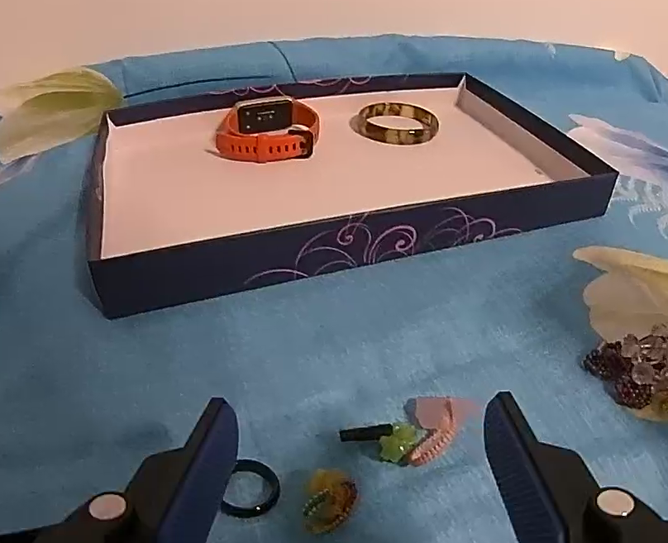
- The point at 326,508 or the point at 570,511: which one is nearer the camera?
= point at 570,511
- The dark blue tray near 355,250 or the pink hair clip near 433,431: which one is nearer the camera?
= pink hair clip
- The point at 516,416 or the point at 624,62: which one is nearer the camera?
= point at 516,416
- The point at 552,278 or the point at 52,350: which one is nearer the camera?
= point at 52,350
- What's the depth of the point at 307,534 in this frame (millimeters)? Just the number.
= 141
